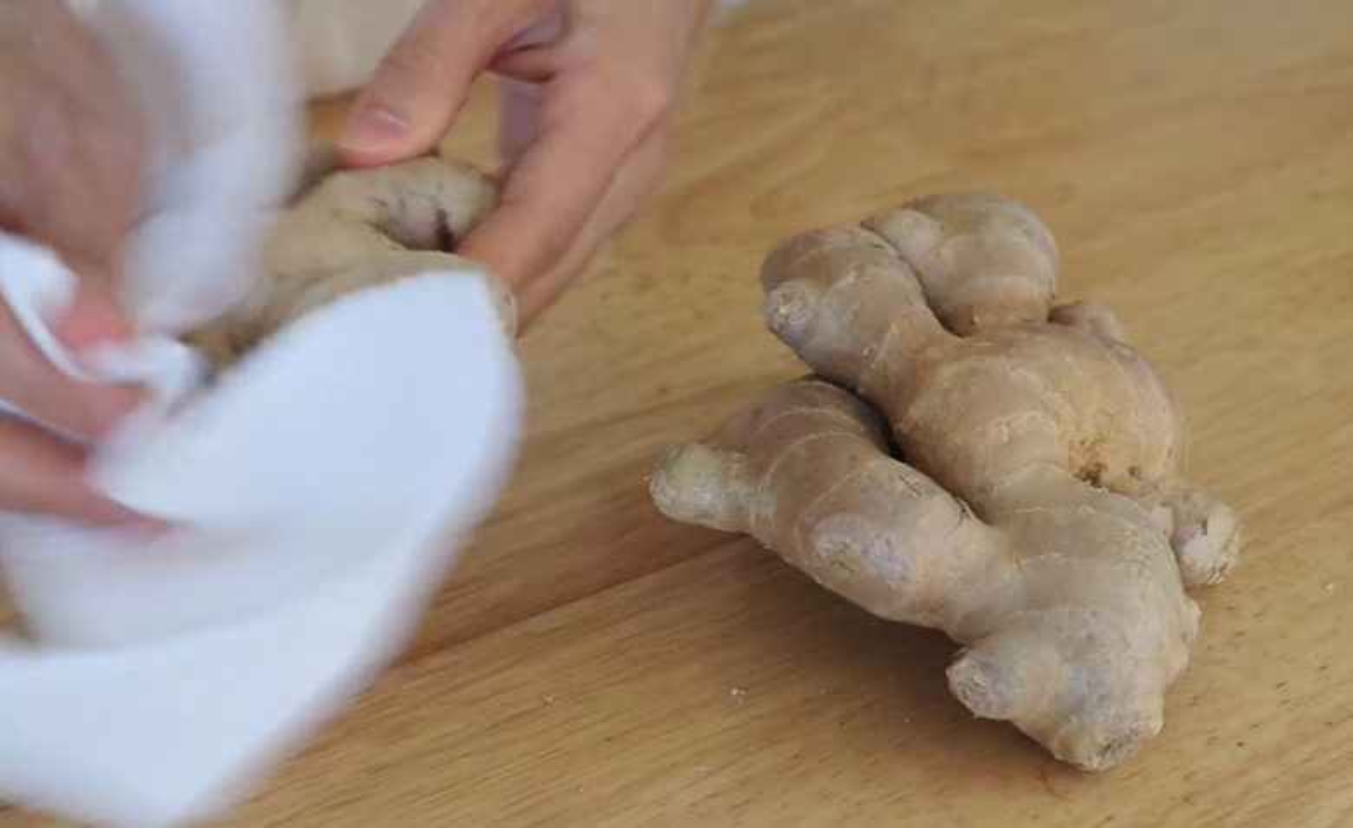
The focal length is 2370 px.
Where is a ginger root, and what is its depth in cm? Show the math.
Position in the image: (973, 471)
Edge pixels: (776, 247), (1166, 690)
Apparent size = sqrt((1166 - 776)^2 + (690 - 247)^2) = 590 px
Real size: about 13.0 cm
Distance = focal length * real size / apparent size = 2370 * 13.0 / 590 = 52.2 cm
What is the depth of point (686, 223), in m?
0.695
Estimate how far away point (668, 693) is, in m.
0.517
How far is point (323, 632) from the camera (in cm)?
45.7
